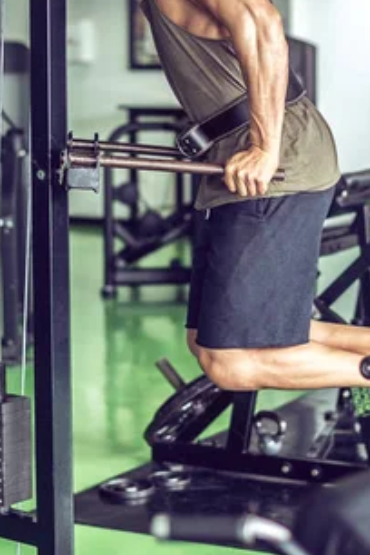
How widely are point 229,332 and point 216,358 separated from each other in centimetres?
7

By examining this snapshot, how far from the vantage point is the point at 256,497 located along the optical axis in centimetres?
475

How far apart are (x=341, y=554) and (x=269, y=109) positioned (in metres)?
1.64

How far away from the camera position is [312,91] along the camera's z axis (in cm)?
735

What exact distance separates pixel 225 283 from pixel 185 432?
4.57 feet

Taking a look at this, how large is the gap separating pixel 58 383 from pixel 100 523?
138 centimetres

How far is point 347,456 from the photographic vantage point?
5.11 m

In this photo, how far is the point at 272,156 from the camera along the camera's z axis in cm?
336

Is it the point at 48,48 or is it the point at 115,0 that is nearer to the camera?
the point at 48,48

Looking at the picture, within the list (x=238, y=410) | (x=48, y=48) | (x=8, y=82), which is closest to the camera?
(x=48, y=48)

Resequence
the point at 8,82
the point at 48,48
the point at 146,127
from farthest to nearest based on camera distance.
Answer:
the point at 8,82 > the point at 146,127 > the point at 48,48

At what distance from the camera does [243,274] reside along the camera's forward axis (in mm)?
3659

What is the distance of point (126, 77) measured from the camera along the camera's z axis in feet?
39.2

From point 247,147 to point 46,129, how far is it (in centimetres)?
47

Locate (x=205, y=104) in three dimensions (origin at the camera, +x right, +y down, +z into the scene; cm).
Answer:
(5, -41, 364)

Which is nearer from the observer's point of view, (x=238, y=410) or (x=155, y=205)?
(x=238, y=410)

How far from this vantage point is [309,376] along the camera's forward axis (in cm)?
373

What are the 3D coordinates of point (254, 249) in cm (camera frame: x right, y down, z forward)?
(16, -7, 366)

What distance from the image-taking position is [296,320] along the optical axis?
373 centimetres

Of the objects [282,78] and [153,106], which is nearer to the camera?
[282,78]

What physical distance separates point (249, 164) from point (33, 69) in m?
0.51

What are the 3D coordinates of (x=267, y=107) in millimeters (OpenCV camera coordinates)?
(178, -365, 3342)

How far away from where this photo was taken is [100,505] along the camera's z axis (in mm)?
4735
